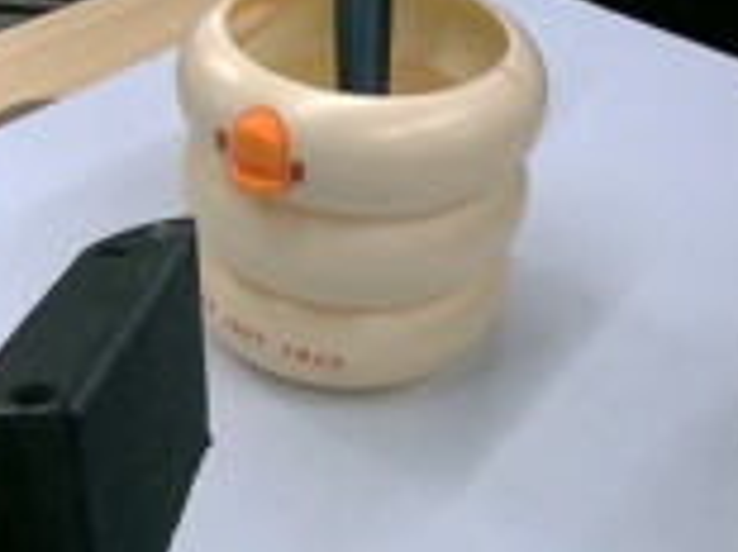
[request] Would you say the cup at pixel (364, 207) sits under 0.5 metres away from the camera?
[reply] yes
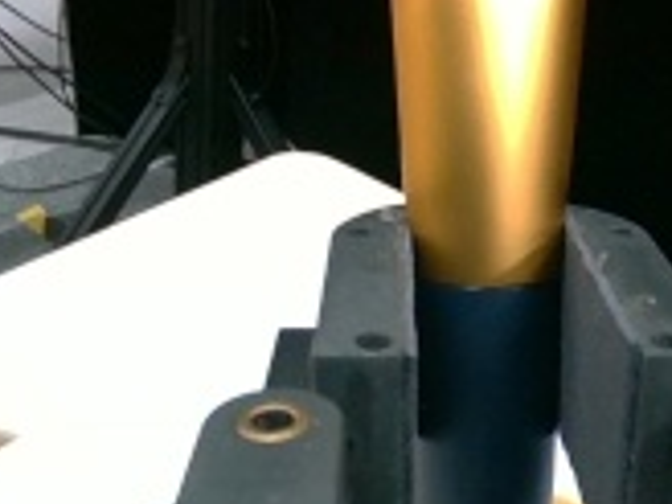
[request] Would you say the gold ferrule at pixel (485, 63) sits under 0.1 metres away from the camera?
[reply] yes
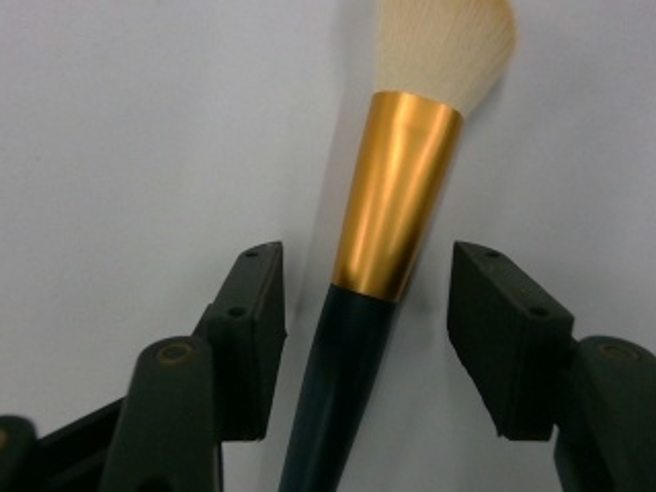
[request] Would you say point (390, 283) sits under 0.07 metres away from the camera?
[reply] no
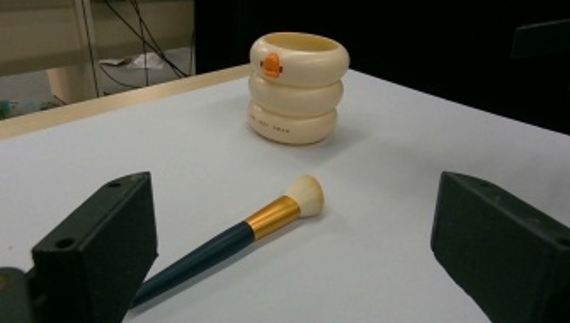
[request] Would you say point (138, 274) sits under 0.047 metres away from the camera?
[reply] no
